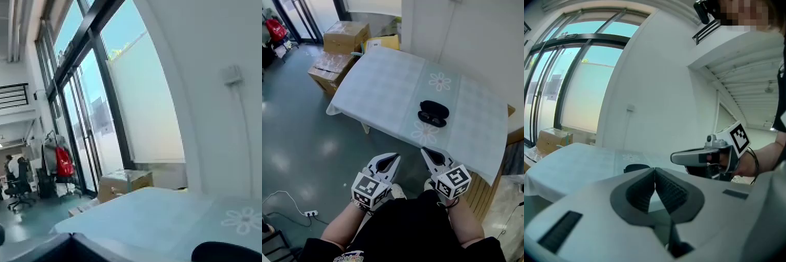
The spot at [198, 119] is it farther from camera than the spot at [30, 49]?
no
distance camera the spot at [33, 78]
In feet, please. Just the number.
12.2
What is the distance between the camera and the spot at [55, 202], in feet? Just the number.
9.4
